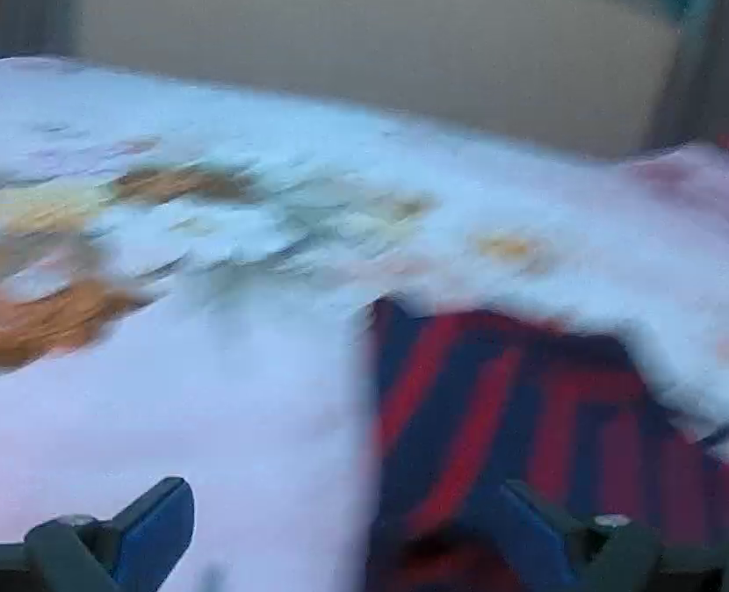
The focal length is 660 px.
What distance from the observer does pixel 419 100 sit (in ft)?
5.62

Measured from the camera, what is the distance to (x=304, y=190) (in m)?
0.55

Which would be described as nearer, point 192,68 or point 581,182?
point 581,182

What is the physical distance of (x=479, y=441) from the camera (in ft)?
0.83

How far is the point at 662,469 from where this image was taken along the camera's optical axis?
0.27m

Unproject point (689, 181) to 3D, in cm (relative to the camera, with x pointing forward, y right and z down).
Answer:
(93.2, 51.0, -18.6)

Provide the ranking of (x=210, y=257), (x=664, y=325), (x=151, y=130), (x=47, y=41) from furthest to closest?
1. (x=47, y=41)
2. (x=151, y=130)
3. (x=664, y=325)
4. (x=210, y=257)

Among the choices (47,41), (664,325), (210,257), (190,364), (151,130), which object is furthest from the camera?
(47,41)

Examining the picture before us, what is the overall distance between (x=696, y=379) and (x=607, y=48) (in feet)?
5.11

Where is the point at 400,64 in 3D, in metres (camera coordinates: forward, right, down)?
(1.681, 0.099, -0.621)

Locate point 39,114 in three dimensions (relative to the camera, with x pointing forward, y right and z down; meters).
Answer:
(0.650, -0.362, -0.208)

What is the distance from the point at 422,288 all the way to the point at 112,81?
734 mm

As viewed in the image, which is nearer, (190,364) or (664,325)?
(190,364)

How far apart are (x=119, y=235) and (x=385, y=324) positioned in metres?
0.18

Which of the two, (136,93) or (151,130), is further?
(136,93)

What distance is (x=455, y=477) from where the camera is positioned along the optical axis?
231mm

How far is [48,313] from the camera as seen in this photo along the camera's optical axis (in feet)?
0.95

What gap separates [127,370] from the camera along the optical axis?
261mm

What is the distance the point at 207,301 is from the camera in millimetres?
330

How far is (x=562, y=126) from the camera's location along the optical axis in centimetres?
173.7

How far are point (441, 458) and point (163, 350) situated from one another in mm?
131

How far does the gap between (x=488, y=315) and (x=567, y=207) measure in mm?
403

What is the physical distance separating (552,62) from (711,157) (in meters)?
0.86
